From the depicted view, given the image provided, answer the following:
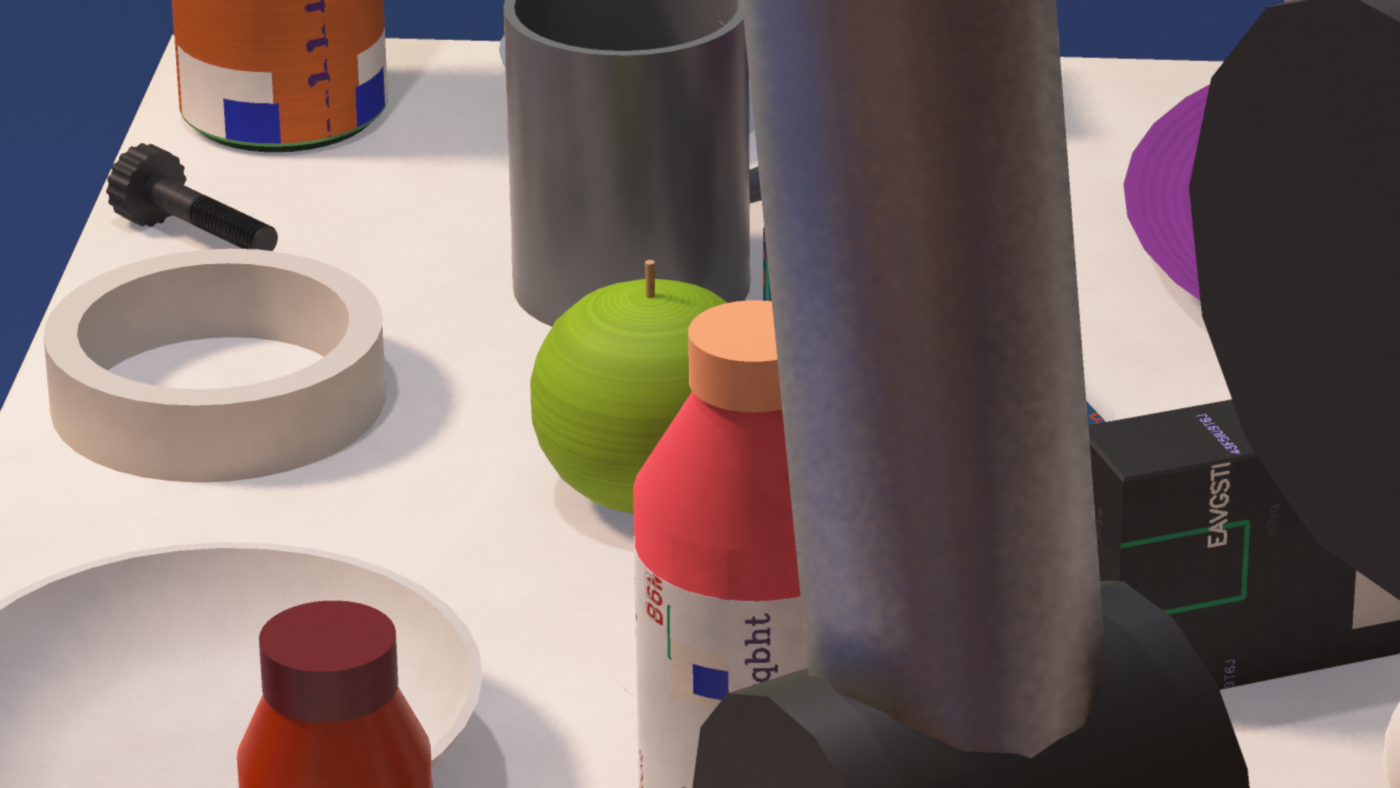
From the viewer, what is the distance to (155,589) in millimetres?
1207

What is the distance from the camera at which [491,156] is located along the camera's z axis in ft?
4.85

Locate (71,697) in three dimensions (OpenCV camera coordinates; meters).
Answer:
(-0.157, 0.076, 1.186)

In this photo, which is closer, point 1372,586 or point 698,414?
point 698,414

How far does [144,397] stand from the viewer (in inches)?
50.80

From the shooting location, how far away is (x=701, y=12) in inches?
54.48

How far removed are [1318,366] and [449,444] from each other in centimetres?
78.1

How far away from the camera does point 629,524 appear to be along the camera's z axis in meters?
1.27

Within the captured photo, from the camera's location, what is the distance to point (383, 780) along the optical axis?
1.04 m

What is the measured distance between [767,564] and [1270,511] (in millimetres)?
161

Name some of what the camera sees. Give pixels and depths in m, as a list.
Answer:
- bolt [165,194]: 1.422 m

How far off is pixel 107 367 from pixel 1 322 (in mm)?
1509

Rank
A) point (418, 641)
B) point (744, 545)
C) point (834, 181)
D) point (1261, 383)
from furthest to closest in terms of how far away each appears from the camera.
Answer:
point (418, 641) > point (744, 545) > point (834, 181) > point (1261, 383)

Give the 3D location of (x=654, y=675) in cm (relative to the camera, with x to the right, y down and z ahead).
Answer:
(-1.1, 6.6, 110.7)

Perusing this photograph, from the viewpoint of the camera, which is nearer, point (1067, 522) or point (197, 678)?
point (1067, 522)

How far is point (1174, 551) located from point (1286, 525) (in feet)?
0.10

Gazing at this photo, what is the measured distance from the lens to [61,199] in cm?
299.0

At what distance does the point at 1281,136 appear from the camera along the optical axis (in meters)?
0.54
